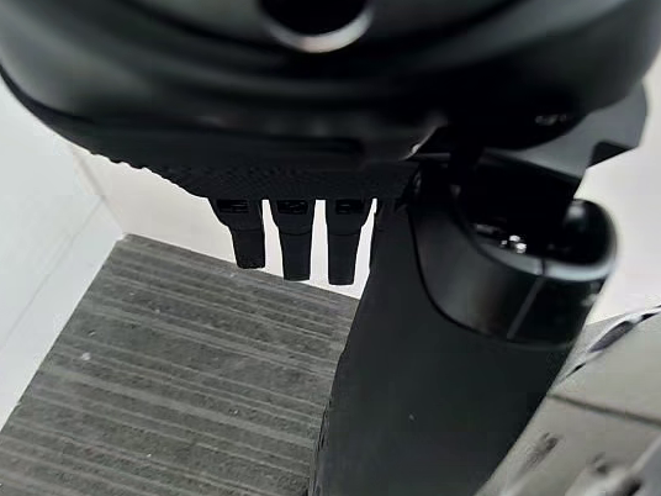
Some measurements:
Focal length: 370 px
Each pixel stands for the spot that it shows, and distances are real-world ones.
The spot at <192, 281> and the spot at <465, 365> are 0.633 meters apart.
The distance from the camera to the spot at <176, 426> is 0.523 meters.
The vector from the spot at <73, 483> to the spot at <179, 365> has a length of 0.189 meters.
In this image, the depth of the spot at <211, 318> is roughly 0.611 meters.
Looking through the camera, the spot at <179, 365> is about 0.565 meters away.
